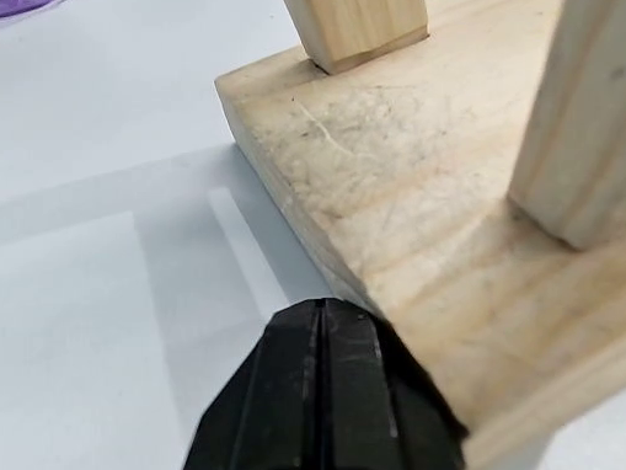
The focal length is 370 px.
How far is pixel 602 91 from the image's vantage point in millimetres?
67

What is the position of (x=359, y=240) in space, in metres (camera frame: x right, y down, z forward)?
(0.010, 0.001, 0.082)

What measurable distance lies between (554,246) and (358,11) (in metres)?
0.097

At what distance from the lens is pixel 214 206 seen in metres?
0.150

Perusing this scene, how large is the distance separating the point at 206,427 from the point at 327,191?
2.37 inches

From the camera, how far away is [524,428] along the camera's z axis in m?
0.064

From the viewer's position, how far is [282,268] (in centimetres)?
12.2

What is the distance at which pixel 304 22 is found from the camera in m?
0.133

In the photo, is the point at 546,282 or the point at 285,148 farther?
the point at 285,148

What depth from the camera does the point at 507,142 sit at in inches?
3.76

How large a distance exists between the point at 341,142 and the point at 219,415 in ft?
0.255

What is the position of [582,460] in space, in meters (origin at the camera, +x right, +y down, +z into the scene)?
(0.058, 0.049, 0.074)

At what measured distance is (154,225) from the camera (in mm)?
147

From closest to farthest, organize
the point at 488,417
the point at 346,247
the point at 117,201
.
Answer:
the point at 488,417 < the point at 346,247 < the point at 117,201

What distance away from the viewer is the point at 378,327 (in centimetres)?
7.3

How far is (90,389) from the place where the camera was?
0.102 m

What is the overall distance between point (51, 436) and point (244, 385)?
0.073m

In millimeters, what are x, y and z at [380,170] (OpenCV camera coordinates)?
(17, -16, 97)

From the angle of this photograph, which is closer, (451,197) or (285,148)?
(451,197)

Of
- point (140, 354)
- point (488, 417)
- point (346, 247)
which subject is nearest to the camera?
point (488, 417)

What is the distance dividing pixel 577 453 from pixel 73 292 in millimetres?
154

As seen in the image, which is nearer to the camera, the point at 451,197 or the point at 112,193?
the point at 451,197

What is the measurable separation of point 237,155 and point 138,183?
0.045 m
